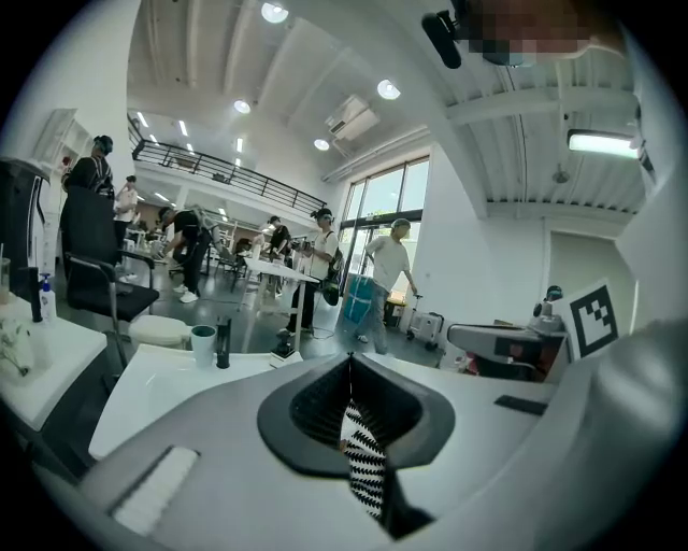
between the spot at pixel (x=387, y=302) and the spot at pixel (x=299, y=160) which is further from camera

The spot at pixel (x=299, y=160).

What's the spatial distance between the spot at pixel (x=429, y=260) and the spot at pixel (x=300, y=149)?

Around 6.0 m.

Distance from camera to the spot at pixel (x=215, y=201): does it exceed 10 m?

No.

How far off is the spot at pixel (x=401, y=169) from whoever took this picture?

Around 4.2 m.

What is the distance between the camera and the spot at pixel (x=300, y=149)?

Around 5.2 m.

How much distance separates the camera from the spot at pixel (x=439, y=199)?

Around 3.0 m.

